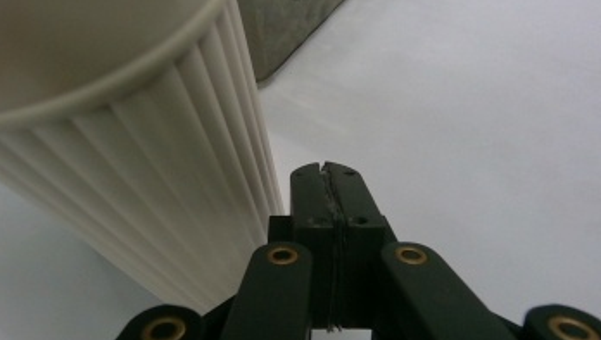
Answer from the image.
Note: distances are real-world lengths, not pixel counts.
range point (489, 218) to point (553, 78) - 89 mm
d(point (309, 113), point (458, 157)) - 72 mm
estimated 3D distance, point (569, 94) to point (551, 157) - 41 mm
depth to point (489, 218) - 152 mm
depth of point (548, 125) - 174 mm
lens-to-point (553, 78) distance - 189 mm
